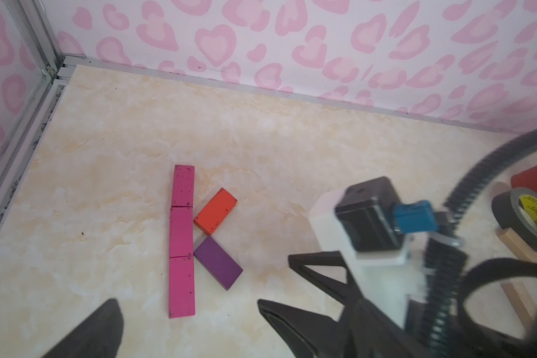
Q: So in this frame, is the purple block at (217, 263) off to the right or the left of the gripper?
A: Left.
Q: how far and which way, in camera directions (left/right, up/down, forward/back), is the purple block at (217, 263) from the red block at (215, 211)?
A: Right by 5 mm, down by 56 mm, back by 33 mm.
